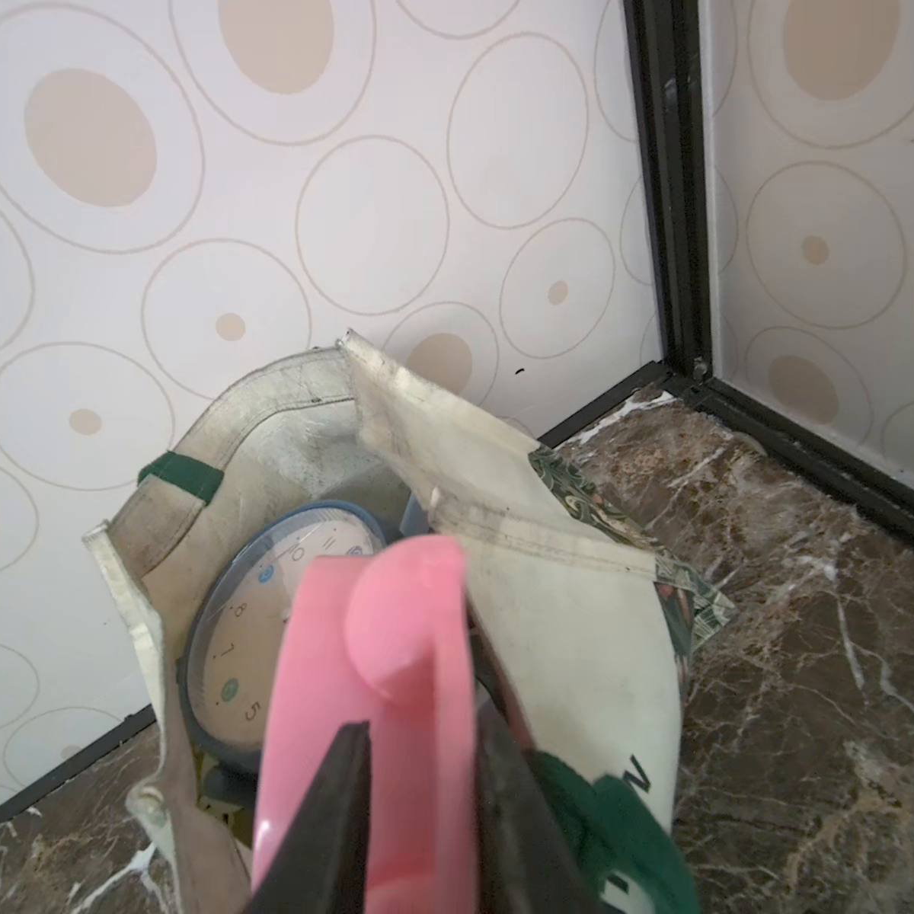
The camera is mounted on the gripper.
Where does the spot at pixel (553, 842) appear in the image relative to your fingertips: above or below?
below
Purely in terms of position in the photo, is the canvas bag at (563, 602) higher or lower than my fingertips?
higher
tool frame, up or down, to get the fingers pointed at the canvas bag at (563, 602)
down
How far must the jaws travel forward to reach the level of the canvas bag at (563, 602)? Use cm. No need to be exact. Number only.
9
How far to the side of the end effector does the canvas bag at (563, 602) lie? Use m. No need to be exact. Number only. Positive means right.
0.05
